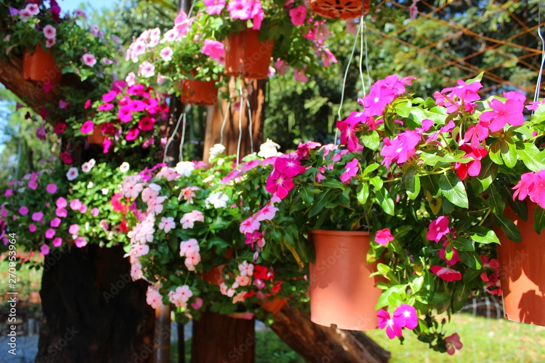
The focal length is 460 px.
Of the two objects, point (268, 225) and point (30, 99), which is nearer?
point (268, 225)

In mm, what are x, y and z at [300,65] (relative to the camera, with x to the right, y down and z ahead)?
(126, -531, 2084)

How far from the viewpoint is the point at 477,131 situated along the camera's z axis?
2.61 feet

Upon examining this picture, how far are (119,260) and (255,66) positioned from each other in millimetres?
1290

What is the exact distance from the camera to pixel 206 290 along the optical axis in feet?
4.98

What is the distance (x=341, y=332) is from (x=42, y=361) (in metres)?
1.62

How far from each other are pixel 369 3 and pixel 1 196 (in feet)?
6.25

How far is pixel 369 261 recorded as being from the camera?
108 cm

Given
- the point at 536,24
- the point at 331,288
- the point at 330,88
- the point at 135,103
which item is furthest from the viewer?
the point at 330,88

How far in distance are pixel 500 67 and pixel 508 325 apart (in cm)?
291

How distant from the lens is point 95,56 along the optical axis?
2.31 metres

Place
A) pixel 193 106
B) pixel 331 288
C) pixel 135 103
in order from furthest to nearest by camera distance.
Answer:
pixel 193 106 → pixel 135 103 → pixel 331 288

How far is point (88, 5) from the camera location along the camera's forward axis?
745 centimetres

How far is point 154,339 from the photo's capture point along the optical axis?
2.54 meters

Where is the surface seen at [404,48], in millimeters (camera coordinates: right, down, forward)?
(1449, -1464, 5000)

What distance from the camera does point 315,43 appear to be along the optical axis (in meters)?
2.14

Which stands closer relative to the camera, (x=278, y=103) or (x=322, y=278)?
(x=322, y=278)

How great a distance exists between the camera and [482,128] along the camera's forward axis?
793 millimetres

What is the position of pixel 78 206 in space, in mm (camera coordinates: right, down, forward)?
(-847, 110, 1994)

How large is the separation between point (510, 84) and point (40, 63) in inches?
138

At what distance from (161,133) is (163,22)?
3039mm

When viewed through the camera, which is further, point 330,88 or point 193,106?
point 330,88

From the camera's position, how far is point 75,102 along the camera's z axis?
7.49 ft
